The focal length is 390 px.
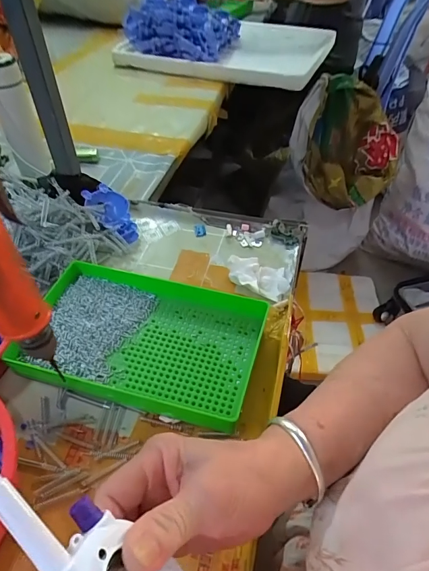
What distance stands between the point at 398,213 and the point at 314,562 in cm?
133.7

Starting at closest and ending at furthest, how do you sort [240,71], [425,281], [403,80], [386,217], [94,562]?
[94,562]
[240,71]
[425,281]
[386,217]
[403,80]

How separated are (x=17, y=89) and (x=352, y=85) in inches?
36.42

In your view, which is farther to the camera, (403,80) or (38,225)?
(403,80)

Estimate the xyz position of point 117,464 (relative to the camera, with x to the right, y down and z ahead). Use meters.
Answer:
(-0.086, 0.160, 0.341)

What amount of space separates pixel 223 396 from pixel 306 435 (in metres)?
0.121

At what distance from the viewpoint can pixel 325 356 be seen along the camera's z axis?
1197mm

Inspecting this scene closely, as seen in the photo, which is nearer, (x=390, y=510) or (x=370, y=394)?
(x=390, y=510)

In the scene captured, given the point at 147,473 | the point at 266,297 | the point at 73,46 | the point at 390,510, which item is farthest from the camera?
the point at 73,46

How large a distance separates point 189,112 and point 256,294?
0.658 metres

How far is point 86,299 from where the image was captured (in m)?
0.454

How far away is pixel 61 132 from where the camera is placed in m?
0.522

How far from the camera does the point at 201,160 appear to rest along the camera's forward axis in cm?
209.6

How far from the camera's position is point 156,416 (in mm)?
369

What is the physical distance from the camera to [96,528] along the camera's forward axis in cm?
18.8

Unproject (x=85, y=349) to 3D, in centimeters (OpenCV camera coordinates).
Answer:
(-13.6, 6.8, 40.9)

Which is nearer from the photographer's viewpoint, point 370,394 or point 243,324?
point 370,394

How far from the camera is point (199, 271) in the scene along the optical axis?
522mm

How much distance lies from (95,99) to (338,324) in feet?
3.376

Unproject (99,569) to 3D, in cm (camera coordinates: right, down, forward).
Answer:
(-5.3, 13.2, 17.3)

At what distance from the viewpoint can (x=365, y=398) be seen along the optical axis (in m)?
0.307

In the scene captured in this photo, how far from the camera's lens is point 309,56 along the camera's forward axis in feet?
3.728

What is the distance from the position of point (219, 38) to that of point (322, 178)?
47.4 cm
